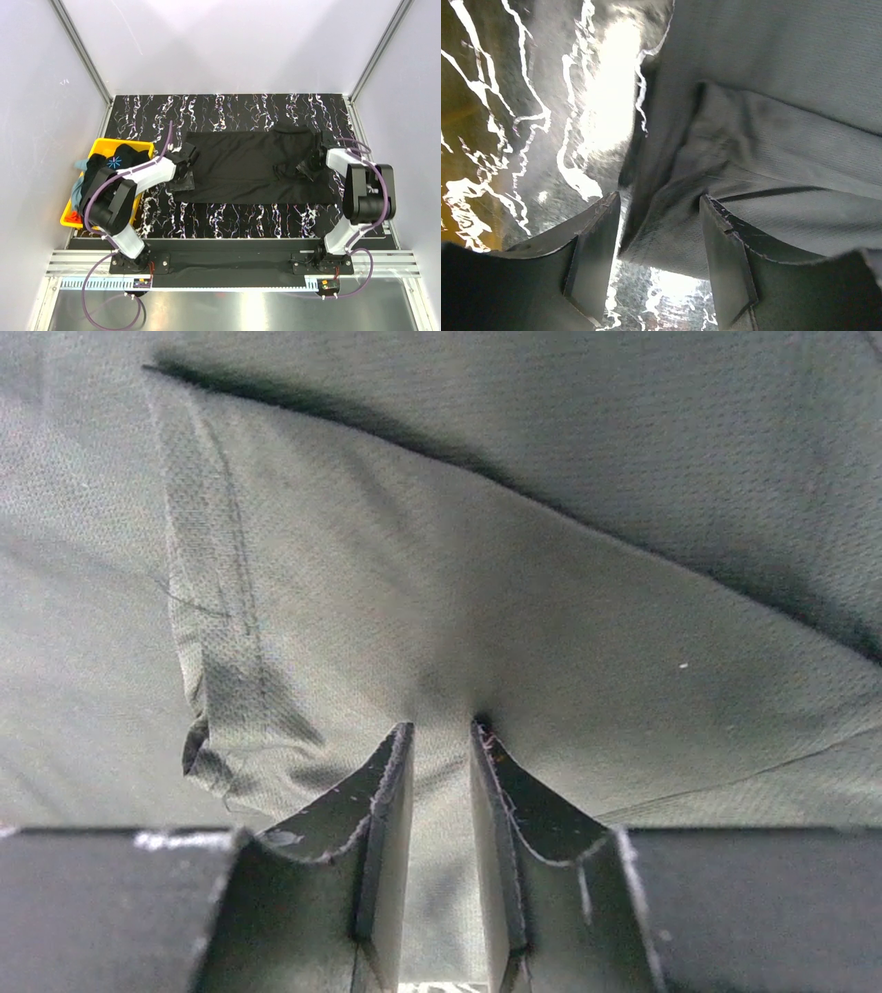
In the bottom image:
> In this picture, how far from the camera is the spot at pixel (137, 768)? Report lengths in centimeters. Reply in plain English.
It's 23.9 cm away.
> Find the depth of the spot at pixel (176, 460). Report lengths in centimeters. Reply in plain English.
The depth is 12.6 cm.
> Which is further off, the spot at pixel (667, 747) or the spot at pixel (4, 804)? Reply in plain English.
The spot at pixel (4, 804) is the more distant one.
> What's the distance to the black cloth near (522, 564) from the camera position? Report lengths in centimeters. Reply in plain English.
Somewhere near 11.5 cm.
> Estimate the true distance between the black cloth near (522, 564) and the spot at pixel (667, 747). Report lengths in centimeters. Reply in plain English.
5.8 cm or so.
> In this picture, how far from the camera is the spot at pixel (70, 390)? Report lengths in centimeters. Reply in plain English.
Estimated at 12.8 cm.
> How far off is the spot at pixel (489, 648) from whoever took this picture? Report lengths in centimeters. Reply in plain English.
13.1 cm.
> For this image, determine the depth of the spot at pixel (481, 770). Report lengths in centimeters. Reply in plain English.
It's roughly 12.0 cm from the lens.
